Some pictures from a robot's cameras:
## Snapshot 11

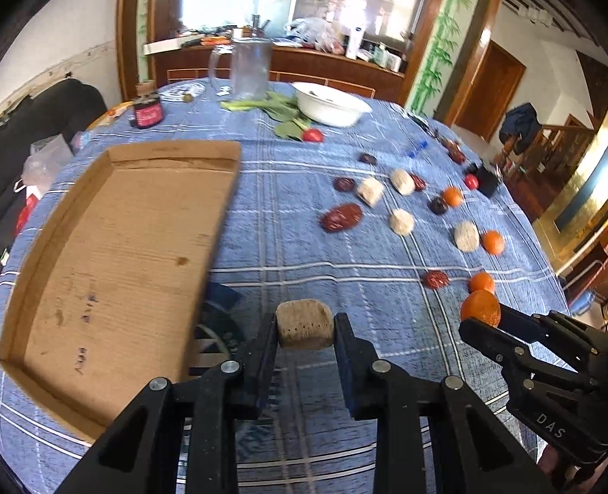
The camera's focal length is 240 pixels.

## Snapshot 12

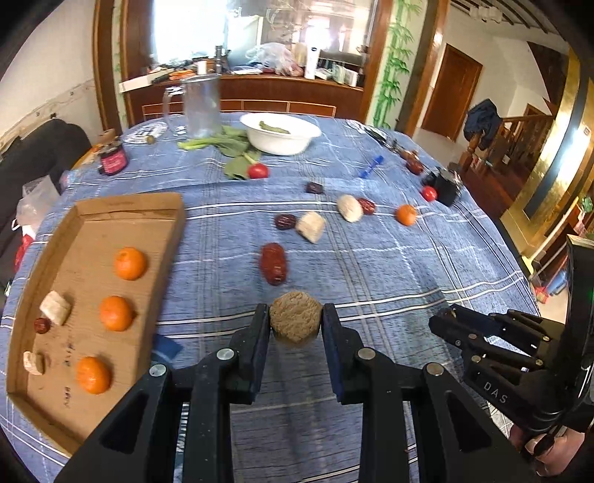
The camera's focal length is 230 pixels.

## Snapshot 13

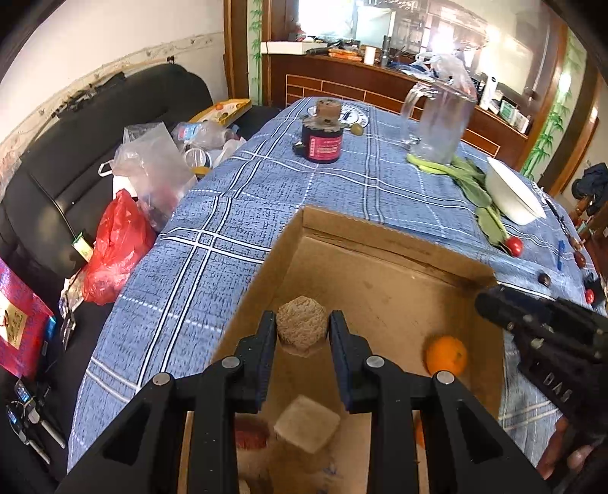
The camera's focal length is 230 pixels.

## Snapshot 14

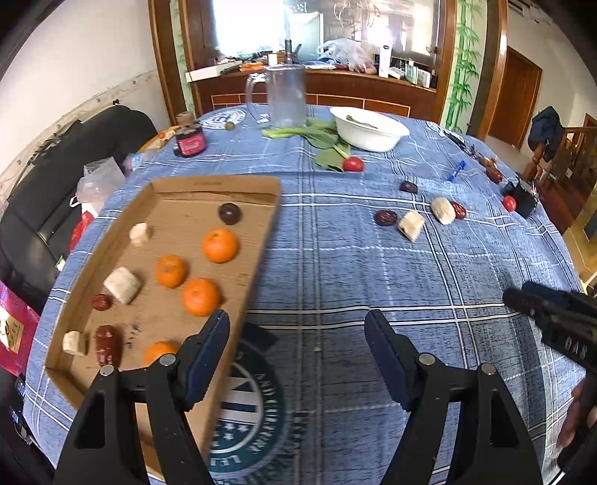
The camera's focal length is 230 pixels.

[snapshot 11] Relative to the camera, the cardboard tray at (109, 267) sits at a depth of 6.7 inches.
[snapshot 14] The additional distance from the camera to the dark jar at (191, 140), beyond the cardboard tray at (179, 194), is 3.0 inches.
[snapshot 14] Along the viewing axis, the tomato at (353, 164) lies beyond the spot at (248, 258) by 3.2 inches.
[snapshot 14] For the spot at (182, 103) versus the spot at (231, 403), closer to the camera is the spot at (231, 403).
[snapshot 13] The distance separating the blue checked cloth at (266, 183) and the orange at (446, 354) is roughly 9.7 inches.
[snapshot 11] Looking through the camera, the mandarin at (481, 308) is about 5.0 inches away.
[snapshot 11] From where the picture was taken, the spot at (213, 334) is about 6.4 inches away.
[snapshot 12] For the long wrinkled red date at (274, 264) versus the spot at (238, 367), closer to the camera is the spot at (238, 367).
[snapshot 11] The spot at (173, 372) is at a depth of 5.3 inches.
